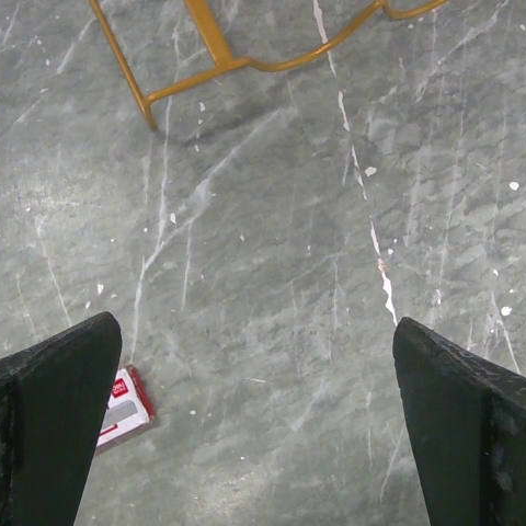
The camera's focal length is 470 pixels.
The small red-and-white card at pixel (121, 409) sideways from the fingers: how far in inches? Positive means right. -3
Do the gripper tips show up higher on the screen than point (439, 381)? yes
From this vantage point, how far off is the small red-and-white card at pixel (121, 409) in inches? 11
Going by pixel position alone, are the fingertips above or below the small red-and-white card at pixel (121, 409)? above
